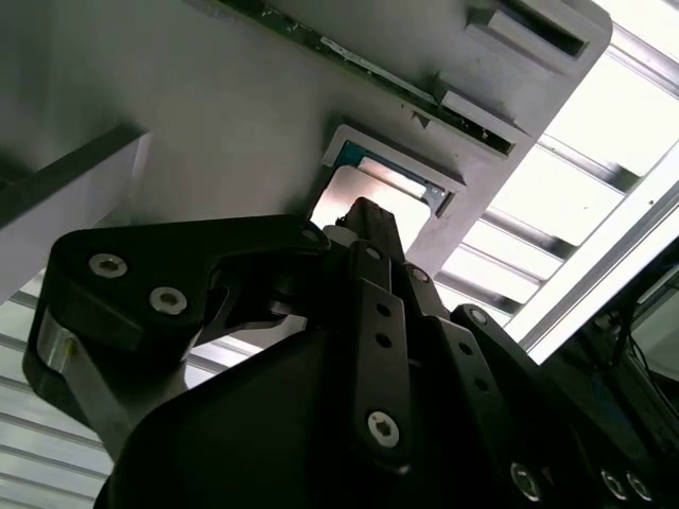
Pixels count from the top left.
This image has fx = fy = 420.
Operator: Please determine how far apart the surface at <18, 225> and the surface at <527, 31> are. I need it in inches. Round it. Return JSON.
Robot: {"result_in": 6}
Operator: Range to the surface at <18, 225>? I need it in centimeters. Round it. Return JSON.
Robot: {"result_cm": 11}
